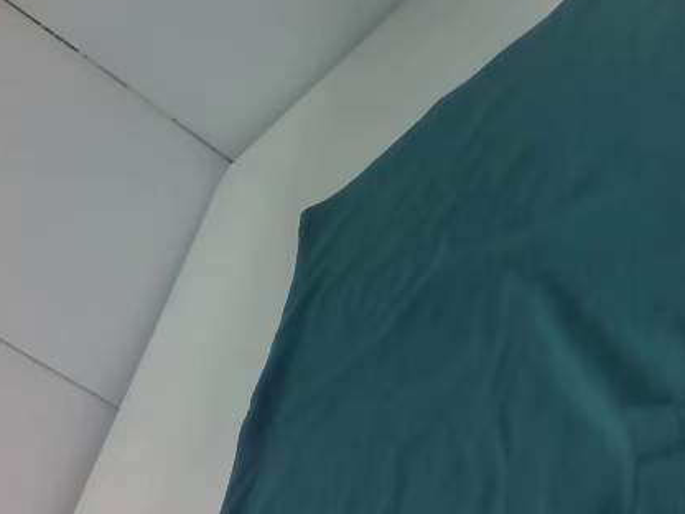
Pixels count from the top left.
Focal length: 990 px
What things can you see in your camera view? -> Teal cloth, white surface, pale floor tiles or panels
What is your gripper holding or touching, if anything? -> Nothing that can be seen
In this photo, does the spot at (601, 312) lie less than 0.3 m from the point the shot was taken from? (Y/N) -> N
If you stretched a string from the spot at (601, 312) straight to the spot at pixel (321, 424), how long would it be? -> 0.247 m
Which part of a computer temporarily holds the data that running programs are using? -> RAM (main memory)
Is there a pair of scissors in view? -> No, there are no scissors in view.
